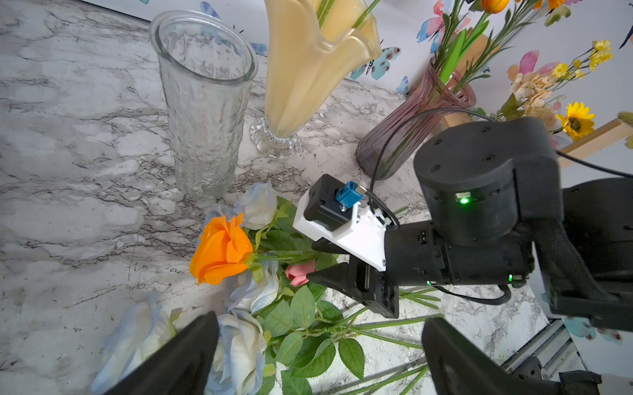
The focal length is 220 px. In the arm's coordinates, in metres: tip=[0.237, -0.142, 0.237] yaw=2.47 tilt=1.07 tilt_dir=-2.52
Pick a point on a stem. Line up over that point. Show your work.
Stem: pixel (359, 331)
Where the gripper would land: (251, 335)
Offset right in the image ≈ 0.166 m
Offset up in the image ≈ 0.007 m
Image right, in the arm's axes = (cos(yaw), sin(yaw)) = (cos(2.47), sin(2.47)) = (-0.783, 0.622)
Image up, in the arm's axes = (-sin(yaw), cos(yaw)) = (-0.622, -0.783)
Move = offset right · image right + offset up · image up = 0.166 · (-0.783, 0.622) + 0.007 · (-0.622, -0.783) = (-0.134, 0.098) m
Goal = tip + move = (0.237, -0.142) + (-0.134, 0.098) = (0.103, -0.044) m
Length of the move = √((-0.134)² + 0.098²) = 0.166 m
Lined up before moving (within 0.02 m)? 0.166 ≥ 0.02, so no
